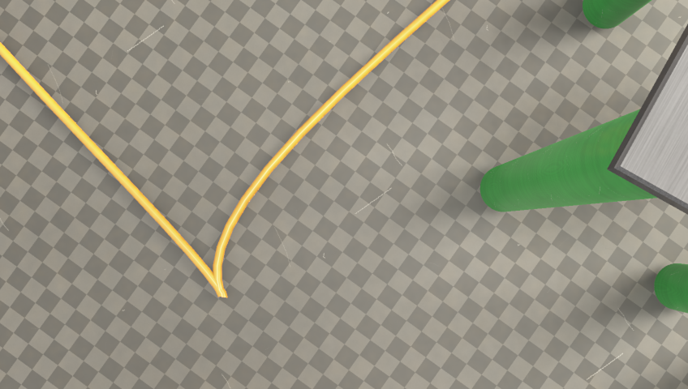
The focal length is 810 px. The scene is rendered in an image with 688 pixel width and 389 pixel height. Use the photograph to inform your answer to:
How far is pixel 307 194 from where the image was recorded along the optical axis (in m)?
0.478

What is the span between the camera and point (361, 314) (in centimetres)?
47.5

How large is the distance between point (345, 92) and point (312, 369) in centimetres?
16.4

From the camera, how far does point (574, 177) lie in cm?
28.4

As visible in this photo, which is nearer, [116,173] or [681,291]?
[681,291]

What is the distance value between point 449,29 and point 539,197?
0.551ft

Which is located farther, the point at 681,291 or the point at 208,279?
the point at 208,279

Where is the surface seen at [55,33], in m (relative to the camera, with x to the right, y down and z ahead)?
(-0.172, -0.096, 0.482)

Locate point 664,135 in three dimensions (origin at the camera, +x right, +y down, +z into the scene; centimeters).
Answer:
(8.6, -1.6, 21.7)

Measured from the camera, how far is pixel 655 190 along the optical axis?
21.7 cm

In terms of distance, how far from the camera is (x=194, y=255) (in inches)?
18.57

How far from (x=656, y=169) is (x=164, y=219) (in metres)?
0.320

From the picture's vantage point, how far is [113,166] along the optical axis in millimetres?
474

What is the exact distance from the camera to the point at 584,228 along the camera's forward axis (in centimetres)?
47.7

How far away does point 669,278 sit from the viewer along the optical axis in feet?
1.495

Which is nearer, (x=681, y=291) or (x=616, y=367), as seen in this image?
(x=681, y=291)

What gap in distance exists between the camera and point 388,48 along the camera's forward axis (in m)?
0.476

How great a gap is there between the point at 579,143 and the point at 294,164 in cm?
22.8

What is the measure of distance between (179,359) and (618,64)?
1.028 ft

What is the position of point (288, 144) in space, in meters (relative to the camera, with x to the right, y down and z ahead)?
(-0.033, -0.029, 0.474)

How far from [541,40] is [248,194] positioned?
0.645ft
